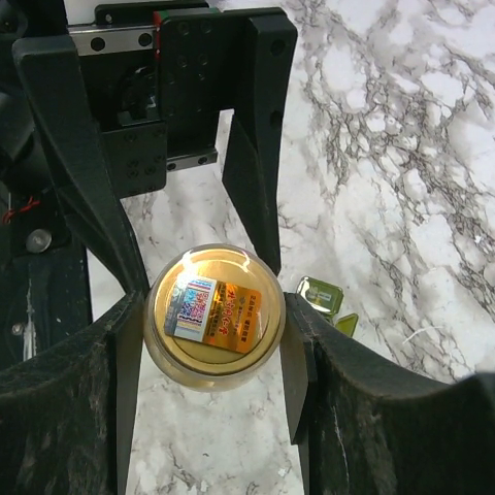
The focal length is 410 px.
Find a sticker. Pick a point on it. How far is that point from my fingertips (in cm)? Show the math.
Where the fingertips would meet: pixel (214, 299), depth ≈ 14.9 cm
Sticker: pixel (211, 311), depth ≈ 11.6 cm
Forward = object depth - fingertip depth = 11.6 - 14.9 = -3.3 cm
Right of the fingertips ≈ 0.1 cm
Down from the fingertips ≈ 0.0 cm
Total distance = √(forward² + right² + down²) = √((-3.3)² + 0.1² + 0.0²) = 3.3 cm
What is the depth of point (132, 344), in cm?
12.5
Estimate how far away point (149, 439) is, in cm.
36.4
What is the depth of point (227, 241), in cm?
43.4
